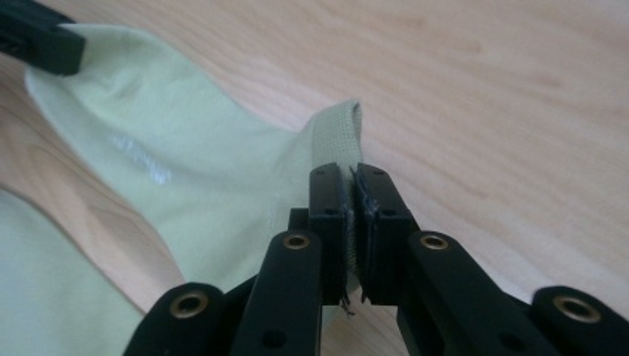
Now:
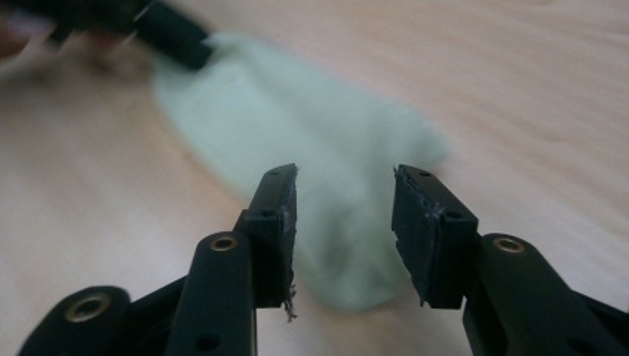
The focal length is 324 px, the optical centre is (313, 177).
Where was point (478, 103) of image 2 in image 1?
[404, 154]
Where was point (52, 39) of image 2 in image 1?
moved
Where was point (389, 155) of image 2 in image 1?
hidden
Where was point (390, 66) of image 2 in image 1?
[318, 112]
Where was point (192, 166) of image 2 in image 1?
[90, 224]
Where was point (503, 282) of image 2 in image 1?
on the gripper
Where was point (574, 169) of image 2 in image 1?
[497, 227]
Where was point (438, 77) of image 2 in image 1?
[365, 126]
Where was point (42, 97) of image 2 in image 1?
out of view
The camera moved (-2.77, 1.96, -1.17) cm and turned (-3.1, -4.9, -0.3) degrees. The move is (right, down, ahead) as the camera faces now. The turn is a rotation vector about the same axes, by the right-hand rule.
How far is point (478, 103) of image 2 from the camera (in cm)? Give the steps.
Match in image 1: (404, 154)
Lens distortion: small
With the camera's turn undone = (404, 154) rotated by (3.1, 4.9, 0.3) degrees = (435, 136)
Parallax in x = 435 - 478 = -43 px
Pixels from centre = 435 - 313 = 122 px
Depth = (focal length * move right - pixels from centre * move ahead) / parallax = (324 * (-2.77) - 122 * (-1.17)) / (-43) = (-897.48 - (-142.74)) / (-43) = -754.74 / (-43) = 17.6 cm
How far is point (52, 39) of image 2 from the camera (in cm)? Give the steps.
Match in image 1: it moved, so can't triangulate
Estimated depth ~ 14.7 cm
